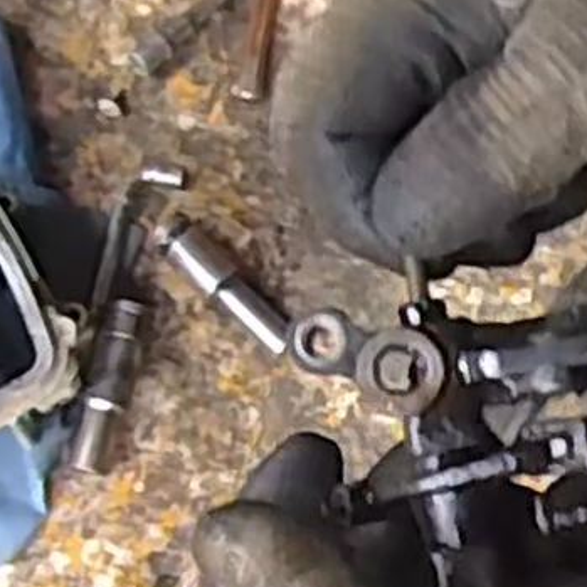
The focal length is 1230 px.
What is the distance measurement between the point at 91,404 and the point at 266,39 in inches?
7.60

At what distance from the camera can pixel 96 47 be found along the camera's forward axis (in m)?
0.594

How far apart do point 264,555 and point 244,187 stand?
34.9cm

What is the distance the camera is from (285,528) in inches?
9.54

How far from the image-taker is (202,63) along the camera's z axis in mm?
593

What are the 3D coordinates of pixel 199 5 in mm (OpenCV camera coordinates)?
(-45, -138, 593)

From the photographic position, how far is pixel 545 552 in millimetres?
247

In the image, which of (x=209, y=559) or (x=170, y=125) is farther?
(x=170, y=125)

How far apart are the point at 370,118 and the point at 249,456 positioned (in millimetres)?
316

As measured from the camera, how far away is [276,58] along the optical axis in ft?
1.942

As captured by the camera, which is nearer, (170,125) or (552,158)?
(552,158)

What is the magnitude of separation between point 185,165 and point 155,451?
0.438 ft

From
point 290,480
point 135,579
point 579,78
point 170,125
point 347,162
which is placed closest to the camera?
point 579,78

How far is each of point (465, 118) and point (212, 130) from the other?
35.9 centimetres

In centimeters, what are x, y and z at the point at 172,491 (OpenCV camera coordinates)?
(-5.3, 8.7, 53.8)

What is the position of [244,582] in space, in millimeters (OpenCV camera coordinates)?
(-10, 57, 240)

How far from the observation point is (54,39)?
1.954 feet

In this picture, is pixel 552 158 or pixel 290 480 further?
pixel 290 480

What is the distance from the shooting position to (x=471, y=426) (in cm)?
24.3

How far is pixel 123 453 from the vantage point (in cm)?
54.2

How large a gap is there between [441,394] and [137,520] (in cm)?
31.9

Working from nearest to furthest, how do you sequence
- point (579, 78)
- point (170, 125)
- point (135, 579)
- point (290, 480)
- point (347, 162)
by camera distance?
point (579, 78), point (347, 162), point (290, 480), point (135, 579), point (170, 125)

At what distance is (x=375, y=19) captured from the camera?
0.241 metres
